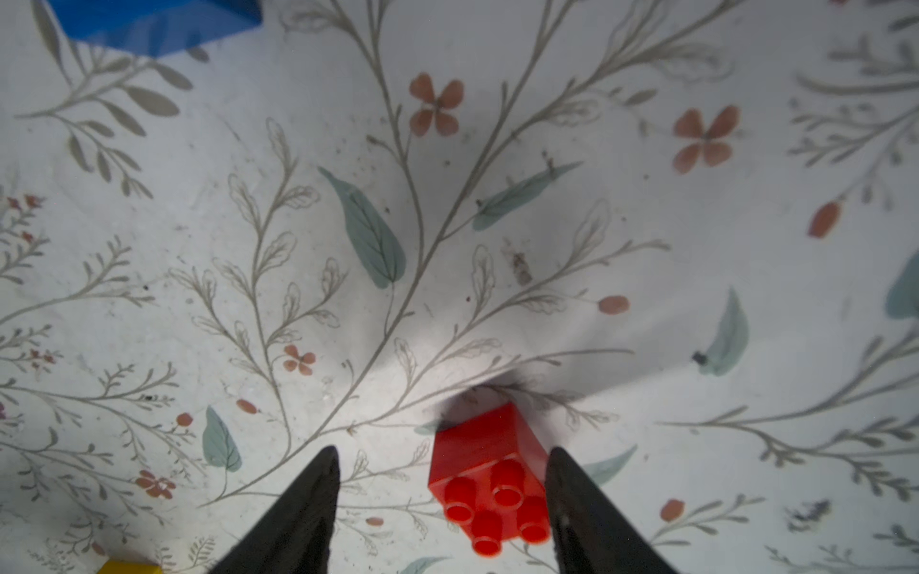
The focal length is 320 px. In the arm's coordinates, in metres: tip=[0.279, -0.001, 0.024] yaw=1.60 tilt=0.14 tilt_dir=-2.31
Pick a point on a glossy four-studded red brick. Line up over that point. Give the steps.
Glossy four-studded red brick: pixel (490, 477)
Where the gripper would land: (450, 441)
Error right in the image ≈ 0.013 m
Error up in the image ≈ -0.003 m
Image right, in the arm's axes = (cos(yaw), sin(yaw)) = (cos(1.60), sin(1.60)) = (-0.029, 1.000)
Image up, in the arm's axes = (-sin(yaw), cos(yaw)) = (-1.000, -0.029)
Move = error right · image right + error up · image up = 0.013 · (-0.029, 1.000) + (-0.003) · (-1.000, -0.029) = (0.003, 0.013) m
Goal = tip + move = (0.279, -0.001) + (0.003, 0.013) = (0.282, 0.012) m
Distance to move = √(0.003² + 0.013²) = 0.013 m
Lined up already (within 0.02 m)? 0.013 < 0.02, so yes
